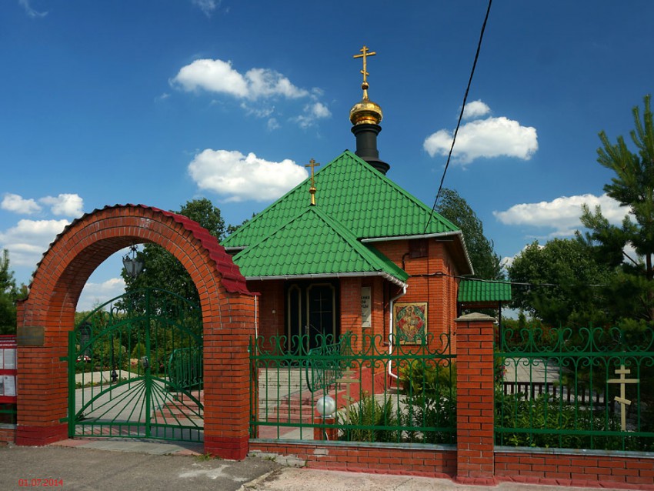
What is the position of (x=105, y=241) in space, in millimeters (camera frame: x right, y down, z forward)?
(-2942, -56, 7285)

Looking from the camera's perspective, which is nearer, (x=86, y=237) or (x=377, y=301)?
(x=86, y=237)

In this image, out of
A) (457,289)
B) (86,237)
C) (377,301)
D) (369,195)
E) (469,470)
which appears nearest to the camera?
(469,470)

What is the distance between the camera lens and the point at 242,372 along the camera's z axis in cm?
649

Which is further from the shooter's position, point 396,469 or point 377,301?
point 377,301

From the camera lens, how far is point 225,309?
6547 mm

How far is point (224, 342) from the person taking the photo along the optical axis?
6527 mm

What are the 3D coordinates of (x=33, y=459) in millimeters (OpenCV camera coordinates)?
(-3542, 2586, 6609)

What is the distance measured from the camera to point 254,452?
6535mm

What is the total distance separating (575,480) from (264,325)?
8.76 meters

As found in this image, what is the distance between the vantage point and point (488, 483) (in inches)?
220

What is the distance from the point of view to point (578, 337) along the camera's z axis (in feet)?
24.7

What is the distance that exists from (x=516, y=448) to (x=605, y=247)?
3.26 metres

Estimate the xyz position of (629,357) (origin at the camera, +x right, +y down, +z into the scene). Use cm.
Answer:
(315, 116, 570)

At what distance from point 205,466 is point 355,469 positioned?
1.69 meters

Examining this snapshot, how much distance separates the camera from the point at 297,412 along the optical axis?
839cm

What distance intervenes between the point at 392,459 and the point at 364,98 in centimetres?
1665

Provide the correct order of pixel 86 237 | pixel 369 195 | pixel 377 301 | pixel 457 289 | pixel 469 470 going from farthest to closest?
pixel 457 289 > pixel 369 195 > pixel 377 301 > pixel 86 237 > pixel 469 470

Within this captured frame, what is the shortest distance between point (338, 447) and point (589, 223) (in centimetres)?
472

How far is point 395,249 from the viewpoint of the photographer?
14.5 m

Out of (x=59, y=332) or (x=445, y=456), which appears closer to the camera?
(x=445, y=456)

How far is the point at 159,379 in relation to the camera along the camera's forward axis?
741 cm

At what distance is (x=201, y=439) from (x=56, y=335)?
96.9 inches
